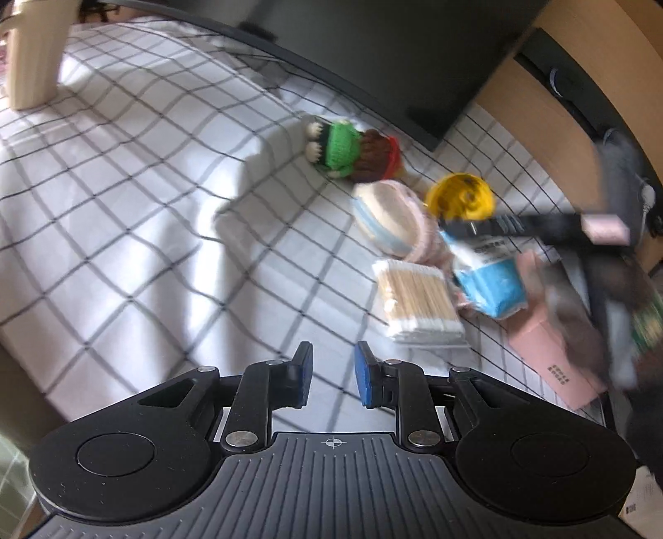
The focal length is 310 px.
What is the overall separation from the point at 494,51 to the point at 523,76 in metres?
0.158

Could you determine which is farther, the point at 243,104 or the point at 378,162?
the point at 378,162

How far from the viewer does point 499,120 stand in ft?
1.390

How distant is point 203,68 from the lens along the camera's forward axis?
26.9 cm

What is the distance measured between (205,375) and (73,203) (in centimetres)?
18.0

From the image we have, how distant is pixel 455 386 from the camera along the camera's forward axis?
8.2 centimetres

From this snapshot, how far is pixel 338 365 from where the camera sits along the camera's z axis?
7.89 inches

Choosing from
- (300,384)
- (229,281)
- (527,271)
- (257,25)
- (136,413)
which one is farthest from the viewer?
(527,271)

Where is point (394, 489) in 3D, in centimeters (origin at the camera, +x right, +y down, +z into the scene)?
(1.1, 3.9, 4.7)

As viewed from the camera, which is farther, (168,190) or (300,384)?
(168,190)

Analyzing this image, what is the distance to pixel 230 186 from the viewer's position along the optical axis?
22.5cm

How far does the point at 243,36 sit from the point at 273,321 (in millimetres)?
390

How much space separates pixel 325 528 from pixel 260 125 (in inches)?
11.83

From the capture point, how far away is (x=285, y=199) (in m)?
0.276

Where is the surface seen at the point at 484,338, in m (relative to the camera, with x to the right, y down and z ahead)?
(0.170, 0.069, 0.316)

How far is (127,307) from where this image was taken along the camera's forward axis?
145 mm

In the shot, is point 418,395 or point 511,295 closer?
point 418,395

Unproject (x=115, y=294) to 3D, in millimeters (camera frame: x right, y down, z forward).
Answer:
(-125, 10, 145)

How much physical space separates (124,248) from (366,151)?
0.274 meters

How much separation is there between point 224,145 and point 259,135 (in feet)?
0.115

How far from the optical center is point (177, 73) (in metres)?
0.249

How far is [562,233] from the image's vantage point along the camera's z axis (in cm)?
16.3

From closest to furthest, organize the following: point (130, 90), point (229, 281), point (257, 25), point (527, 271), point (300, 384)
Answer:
point (300, 384), point (229, 281), point (130, 90), point (257, 25), point (527, 271)
